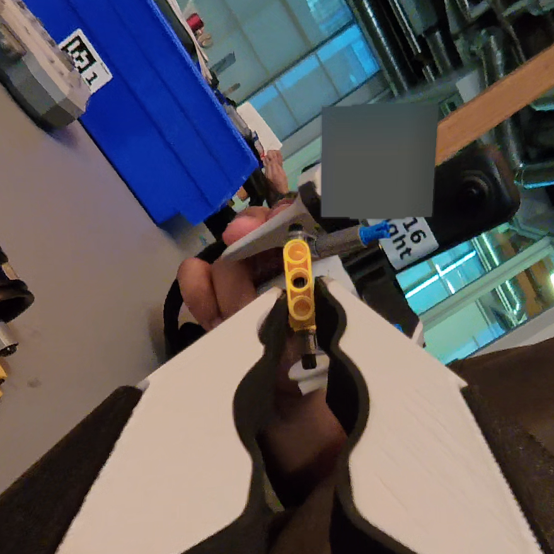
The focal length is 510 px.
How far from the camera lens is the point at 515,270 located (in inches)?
158.89

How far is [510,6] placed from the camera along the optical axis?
145.79 inches

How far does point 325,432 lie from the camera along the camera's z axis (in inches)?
14.10

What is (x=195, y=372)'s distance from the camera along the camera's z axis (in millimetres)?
99

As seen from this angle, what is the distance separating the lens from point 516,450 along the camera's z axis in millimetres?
77

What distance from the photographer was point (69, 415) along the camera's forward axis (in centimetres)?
19.1

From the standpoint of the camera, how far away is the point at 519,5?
139.32 inches

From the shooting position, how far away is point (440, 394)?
0.297 ft
